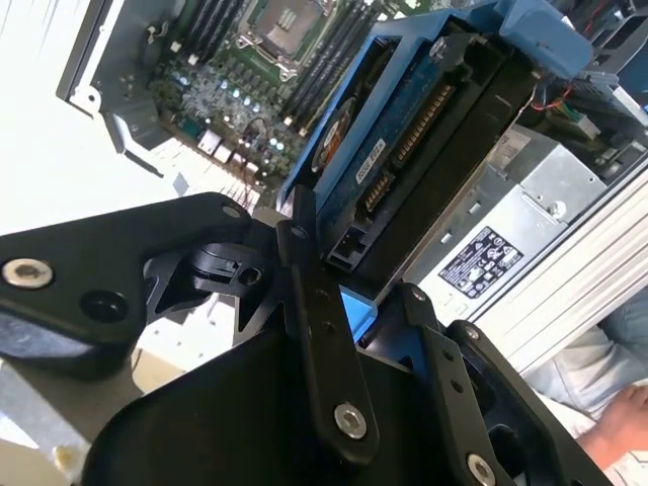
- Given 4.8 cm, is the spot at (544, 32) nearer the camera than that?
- no
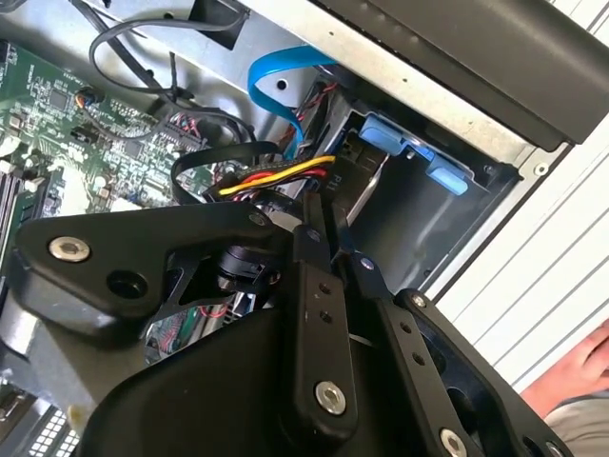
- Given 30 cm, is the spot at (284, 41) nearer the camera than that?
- yes
